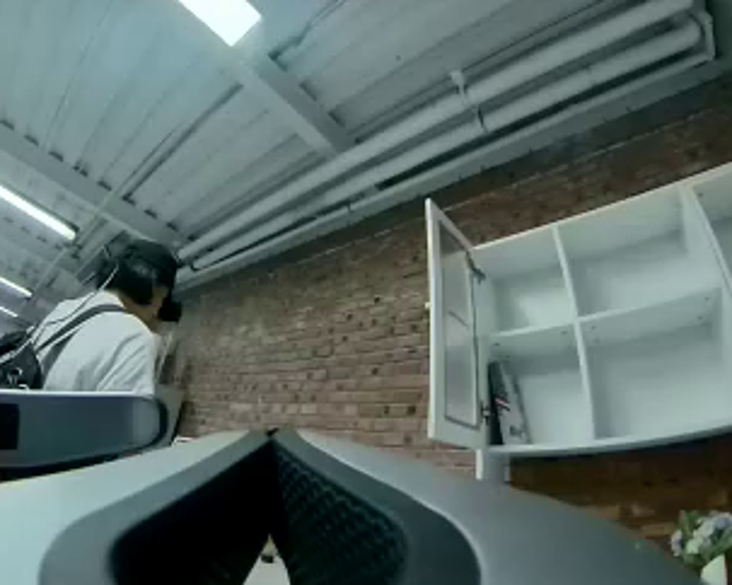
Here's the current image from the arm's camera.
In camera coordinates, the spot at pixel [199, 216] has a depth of 2.73 metres.
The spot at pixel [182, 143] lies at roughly 2.03 metres from the camera.
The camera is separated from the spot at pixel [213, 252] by 2.51 metres.
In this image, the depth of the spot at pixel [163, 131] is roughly 1.92 metres.
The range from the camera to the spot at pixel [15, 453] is 0.10 metres.
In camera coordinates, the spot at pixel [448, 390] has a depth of 0.86 metres.
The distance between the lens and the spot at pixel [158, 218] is 2.76 metres.
